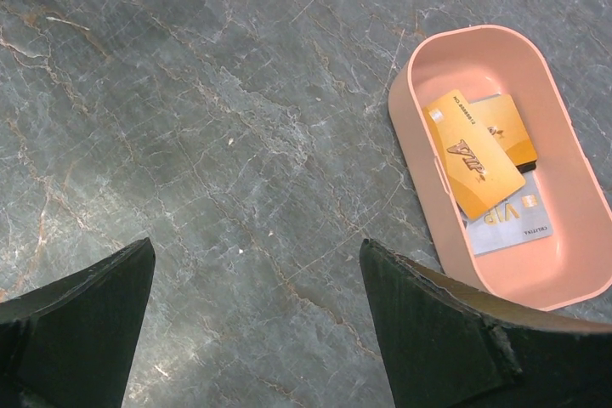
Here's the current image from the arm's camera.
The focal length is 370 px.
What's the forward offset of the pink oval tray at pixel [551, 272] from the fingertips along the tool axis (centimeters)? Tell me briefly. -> Around 4.5 centimeters forward.
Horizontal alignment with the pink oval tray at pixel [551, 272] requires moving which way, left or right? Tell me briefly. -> right
